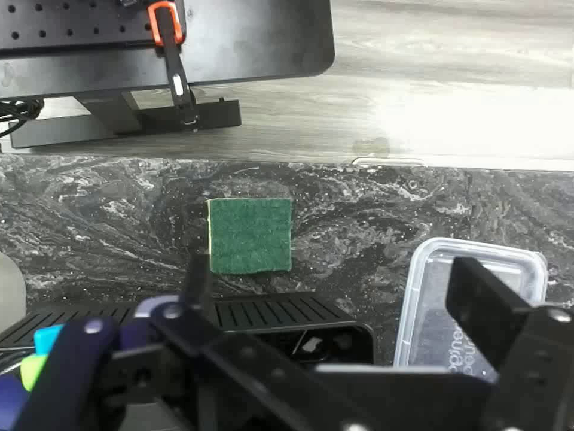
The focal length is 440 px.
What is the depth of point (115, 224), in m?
0.42
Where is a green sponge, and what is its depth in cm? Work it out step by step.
Location: (250, 222)
Endpoints: (209, 236), (290, 236)
Apparent size = 290 - 209 = 81 px
Actual size ≈ 8.0 cm
Depth = focal length * actual size / apparent size = 440 * 8.0 / 81 = 43.5 cm
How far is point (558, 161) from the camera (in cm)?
153.8
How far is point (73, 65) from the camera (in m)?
0.43
